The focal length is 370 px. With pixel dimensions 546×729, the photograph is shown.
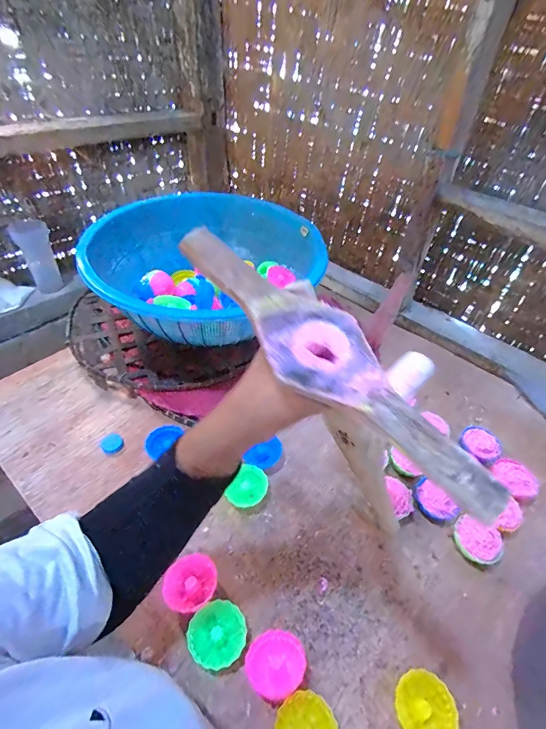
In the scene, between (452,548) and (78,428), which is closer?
(452,548)

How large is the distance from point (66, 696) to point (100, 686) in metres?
0.024

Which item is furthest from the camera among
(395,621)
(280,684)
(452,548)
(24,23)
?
(24,23)

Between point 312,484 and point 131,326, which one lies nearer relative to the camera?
point 312,484

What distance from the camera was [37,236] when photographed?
88.7 centimetres

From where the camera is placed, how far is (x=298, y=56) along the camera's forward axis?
834 mm

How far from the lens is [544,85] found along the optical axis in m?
0.646

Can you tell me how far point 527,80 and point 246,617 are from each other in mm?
961

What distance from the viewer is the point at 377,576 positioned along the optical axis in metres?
0.470

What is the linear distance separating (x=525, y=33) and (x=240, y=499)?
0.894 metres

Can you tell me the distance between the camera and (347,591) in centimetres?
45.7

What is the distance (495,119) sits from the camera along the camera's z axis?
0.705 metres

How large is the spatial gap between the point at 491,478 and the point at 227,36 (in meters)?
1.103

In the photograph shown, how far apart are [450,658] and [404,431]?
380mm

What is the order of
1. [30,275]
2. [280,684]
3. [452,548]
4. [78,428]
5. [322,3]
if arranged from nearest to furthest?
[280,684] → [452,548] → [78,428] → [322,3] → [30,275]

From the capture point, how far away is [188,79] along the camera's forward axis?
94.0cm

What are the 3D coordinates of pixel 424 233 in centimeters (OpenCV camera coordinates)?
(31.8, -27.6, 77.6)

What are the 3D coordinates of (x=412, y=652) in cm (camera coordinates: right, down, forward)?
(16.0, 32.8, 42.1)

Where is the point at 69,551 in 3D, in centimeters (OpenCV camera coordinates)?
(-15.9, 14.6, 28.7)

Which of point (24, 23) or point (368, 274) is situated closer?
point (24, 23)

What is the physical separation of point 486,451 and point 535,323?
1.287ft

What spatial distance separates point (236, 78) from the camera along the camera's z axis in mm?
952

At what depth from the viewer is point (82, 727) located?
21.1 cm
